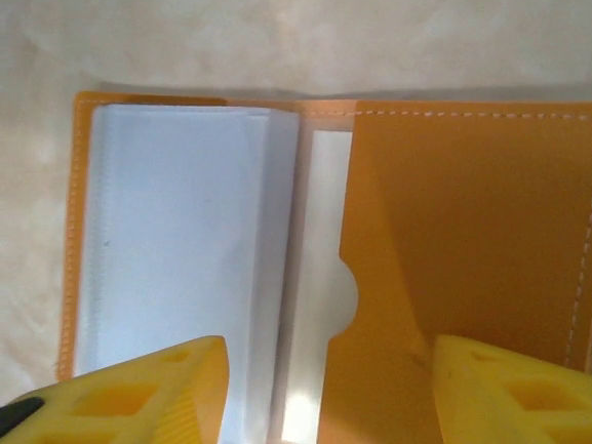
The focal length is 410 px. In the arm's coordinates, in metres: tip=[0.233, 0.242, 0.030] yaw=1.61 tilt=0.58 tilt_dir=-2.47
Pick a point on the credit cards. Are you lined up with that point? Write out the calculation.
Credit cards: at (320, 261)
Going straight down, the gripper lands at: (346, 340)
Gap right in the picture ~ -0.010 m
Gap up in the picture ~ 0.019 m
Picture right, in the arm's axes = (cos(yaw), sin(yaw)) = (cos(1.61), sin(1.61)) = (-0.039, 0.999)
Picture up, in the arm's axes = (-sin(yaw), cos(yaw)) = (-0.999, -0.039)
Move = gap right * picture right + gap up * picture up = -0.010 * (-0.039, 0.999) + 0.019 * (-0.999, -0.039) = (-0.019, -0.011) m
Goal = tip + move = (0.233, 0.242) + (-0.019, -0.011) = (0.214, 0.231) m
Distance to move = sqrt((-0.019)**2 + (-0.011)**2) = 0.022 m
Lined up (within 0.02 m)? 0.022 >= 0.02, so no
